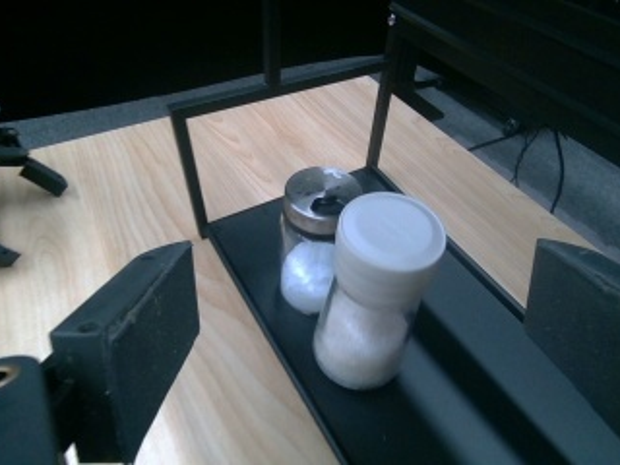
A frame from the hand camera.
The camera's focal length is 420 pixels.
What's the camera's distance to point (214, 163)? In m, please.
Answer: About 0.479 meters.
What's the camera's distance to point (496, 196)? In m, please.
Answer: About 0.463 meters.
What's the camera's distance to point (2, 446)? In m, please.
Answer: About 0.049 meters.
